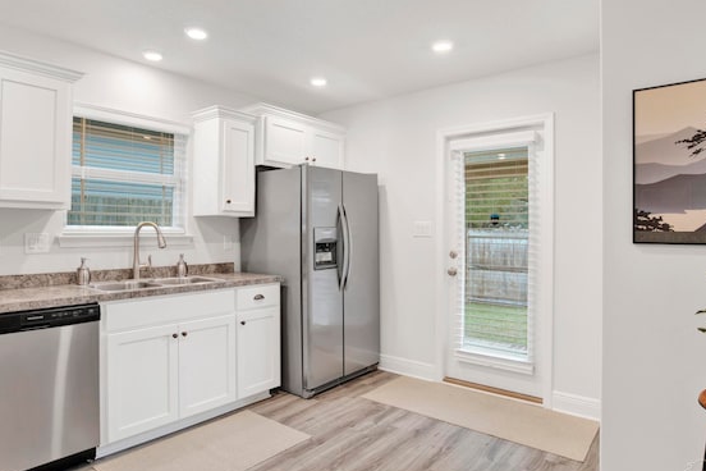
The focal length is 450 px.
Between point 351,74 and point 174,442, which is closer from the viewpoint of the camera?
point 174,442

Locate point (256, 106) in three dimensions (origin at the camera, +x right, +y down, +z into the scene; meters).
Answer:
(-0.82, -1.09, 3.74)

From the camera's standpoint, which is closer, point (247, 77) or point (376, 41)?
point (376, 41)

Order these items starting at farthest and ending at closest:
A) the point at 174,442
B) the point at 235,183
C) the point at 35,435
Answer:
1. the point at 235,183
2. the point at 174,442
3. the point at 35,435

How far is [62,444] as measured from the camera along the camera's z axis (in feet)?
7.78

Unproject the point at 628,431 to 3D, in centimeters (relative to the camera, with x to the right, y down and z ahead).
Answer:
(120, 85, 197)

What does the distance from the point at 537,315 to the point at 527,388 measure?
588 millimetres

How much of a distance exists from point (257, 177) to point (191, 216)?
2.13ft

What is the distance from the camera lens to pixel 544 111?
342cm

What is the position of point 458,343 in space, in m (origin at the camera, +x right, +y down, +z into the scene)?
(0.92, 0.94, 3.90)

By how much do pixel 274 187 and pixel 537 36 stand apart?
2.22 meters

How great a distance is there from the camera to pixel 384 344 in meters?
4.30

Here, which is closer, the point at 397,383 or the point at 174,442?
the point at 174,442

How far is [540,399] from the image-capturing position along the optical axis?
137 inches

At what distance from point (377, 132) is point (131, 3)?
2420 millimetres

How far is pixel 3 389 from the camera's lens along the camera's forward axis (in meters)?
2.17

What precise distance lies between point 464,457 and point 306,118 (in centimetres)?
299

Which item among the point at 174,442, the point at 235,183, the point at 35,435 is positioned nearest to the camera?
the point at 35,435

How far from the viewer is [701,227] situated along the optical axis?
1810 mm

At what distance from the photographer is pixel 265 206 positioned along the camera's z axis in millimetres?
3797

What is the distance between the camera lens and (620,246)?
1.97 metres

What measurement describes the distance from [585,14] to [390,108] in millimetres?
1926

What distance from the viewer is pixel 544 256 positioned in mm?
3415
